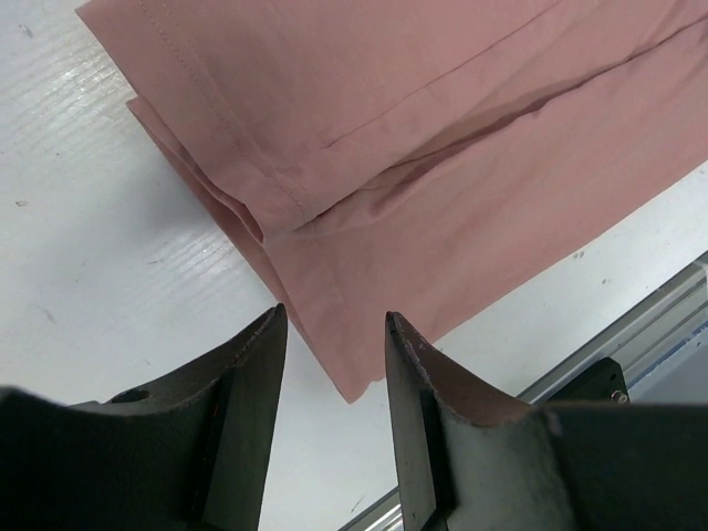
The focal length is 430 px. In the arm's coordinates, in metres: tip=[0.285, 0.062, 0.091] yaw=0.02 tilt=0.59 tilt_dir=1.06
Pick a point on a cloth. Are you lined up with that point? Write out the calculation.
Cloth: pixel (404, 155)
Spot straight below the gripper: (291, 248)
Error right in the picture ≈ 0.051 m
Error up in the picture ≈ 0.046 m
Picture right, in the arm's axes = (cos(yaw), sin(yaw)) = (cos(0.02), sin(0.02)) = (1.000, 0.020)
Picture up, in the arm's axes = (-sin(yaw), cos(yaw)) = (-0.020, 1.000)
Move = error right × picture right + error up × picture up = 0.051 × (1.000, 0.020) + 0.046 × (-0.020, 1.000) = (0.050, 0.047) m
Target = tip + move = (0.285, 0.062) + (0.050, 0.047) = (0.335, 0.109) m
Length of the move = √(0.050² + 0.047²) = 0.069 m
Lined up (within 0.02 m)? 0.069 ≥ 0.02, so no
